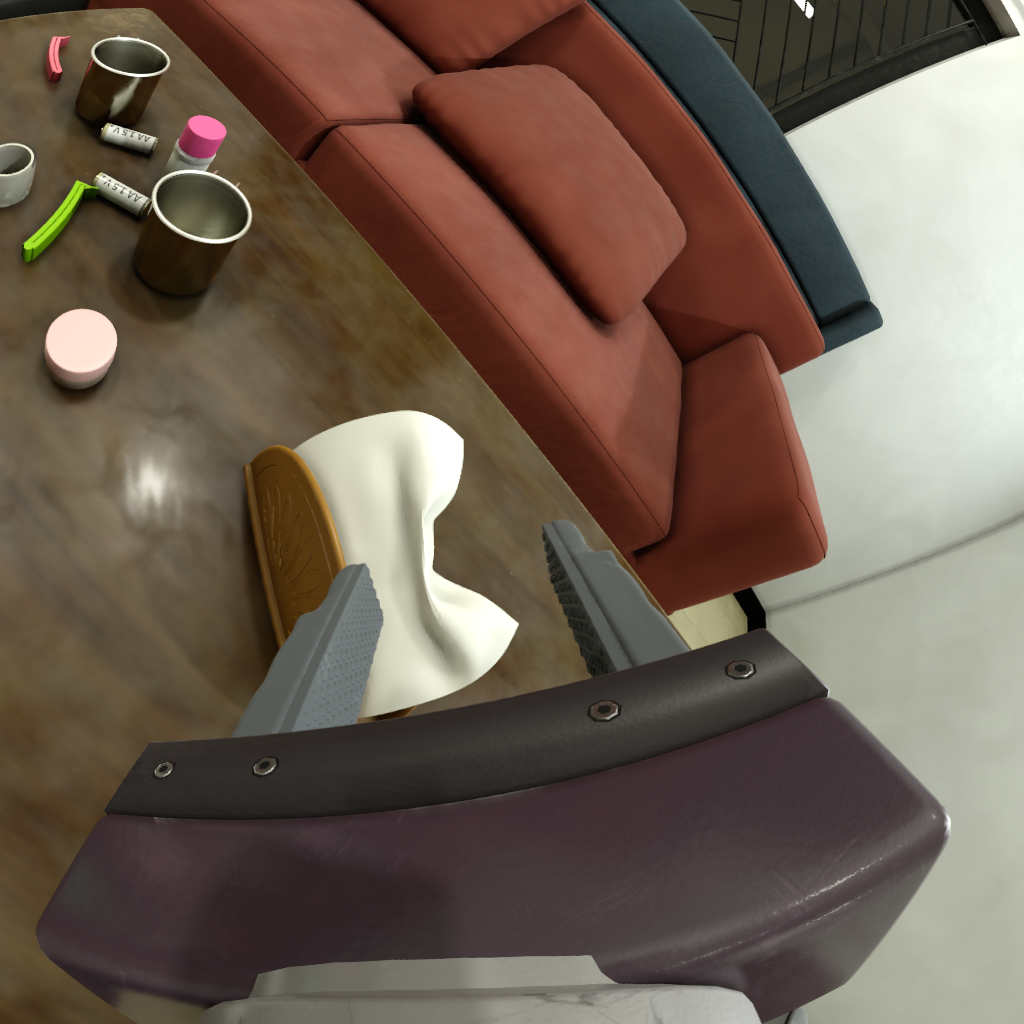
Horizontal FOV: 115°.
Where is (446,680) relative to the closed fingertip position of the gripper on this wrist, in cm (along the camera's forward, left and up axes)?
(3.7, 1.1, -5.4)

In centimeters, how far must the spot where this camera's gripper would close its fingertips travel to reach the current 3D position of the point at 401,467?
7.5

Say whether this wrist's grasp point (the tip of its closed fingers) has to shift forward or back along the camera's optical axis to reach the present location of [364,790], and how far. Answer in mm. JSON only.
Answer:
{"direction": "back", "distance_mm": 126}

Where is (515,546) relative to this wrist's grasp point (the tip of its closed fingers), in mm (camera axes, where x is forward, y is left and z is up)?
(243, -22, -7)

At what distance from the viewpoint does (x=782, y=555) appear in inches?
29.08

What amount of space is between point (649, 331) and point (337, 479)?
1062 mm

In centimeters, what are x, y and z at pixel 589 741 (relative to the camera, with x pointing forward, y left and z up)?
(6.0, -1.0, -2.9)

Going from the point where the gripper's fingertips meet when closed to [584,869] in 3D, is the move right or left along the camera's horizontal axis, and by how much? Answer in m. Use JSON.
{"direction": "right", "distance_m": 0.026}

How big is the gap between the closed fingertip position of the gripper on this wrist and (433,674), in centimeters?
6.4

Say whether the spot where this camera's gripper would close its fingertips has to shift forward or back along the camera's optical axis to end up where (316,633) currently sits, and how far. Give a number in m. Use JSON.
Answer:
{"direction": "back", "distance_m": 0.056}

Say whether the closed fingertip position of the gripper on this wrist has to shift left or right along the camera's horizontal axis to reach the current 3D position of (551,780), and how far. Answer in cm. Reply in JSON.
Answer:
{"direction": "right", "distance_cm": 2.4}

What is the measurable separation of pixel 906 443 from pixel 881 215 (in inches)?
33.74

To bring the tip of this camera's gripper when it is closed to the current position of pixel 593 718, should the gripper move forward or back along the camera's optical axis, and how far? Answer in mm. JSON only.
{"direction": "back", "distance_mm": 119}

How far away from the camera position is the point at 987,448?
4.516ft

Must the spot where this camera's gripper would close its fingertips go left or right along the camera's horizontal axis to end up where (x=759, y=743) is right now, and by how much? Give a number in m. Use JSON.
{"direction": "right", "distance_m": 0.048}

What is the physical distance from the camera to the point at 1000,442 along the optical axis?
1.336 meters

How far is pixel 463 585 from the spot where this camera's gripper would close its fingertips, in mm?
186

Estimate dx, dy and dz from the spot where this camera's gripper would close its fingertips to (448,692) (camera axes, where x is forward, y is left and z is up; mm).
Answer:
(35, 10, -59)

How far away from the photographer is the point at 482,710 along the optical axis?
0.232 feet

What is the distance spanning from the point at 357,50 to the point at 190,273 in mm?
781
